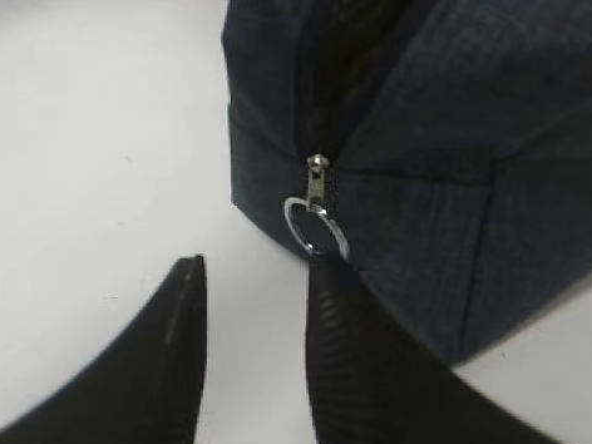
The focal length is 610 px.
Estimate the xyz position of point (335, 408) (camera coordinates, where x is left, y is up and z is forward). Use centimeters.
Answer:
(-0.6, -2.8, 9.7)

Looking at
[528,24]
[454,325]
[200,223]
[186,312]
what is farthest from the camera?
[200,223]

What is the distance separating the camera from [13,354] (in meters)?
0.27

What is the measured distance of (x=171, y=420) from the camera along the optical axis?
0.08 metres

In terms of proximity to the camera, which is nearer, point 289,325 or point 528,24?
point 528,24

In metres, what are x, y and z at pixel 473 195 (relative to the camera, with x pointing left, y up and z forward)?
(-0.058, 0.009, 0.208)

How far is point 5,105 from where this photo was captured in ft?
1.20

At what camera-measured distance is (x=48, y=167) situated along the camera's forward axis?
0.34 meters

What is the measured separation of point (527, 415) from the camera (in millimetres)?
250

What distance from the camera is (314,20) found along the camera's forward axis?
166 mm

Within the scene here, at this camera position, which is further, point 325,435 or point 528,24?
point 528,24

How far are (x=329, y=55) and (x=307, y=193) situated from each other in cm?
5.9

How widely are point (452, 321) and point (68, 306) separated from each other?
0.17m

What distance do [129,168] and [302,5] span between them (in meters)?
0.19

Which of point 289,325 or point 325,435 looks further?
point 289,325

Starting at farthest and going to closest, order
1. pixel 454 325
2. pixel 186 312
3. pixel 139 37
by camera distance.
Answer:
pixel 139 37 > pixel 454 325 > pixel 186 312

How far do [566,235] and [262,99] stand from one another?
0.392 ft

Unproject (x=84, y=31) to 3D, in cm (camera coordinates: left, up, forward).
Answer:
(14.4, 12.9, 40.5)

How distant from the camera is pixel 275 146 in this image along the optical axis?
20.8 cm

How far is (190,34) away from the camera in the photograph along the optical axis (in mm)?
400

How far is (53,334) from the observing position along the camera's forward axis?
277 millimetres

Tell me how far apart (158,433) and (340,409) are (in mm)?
32

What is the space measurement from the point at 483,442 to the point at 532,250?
173 mm
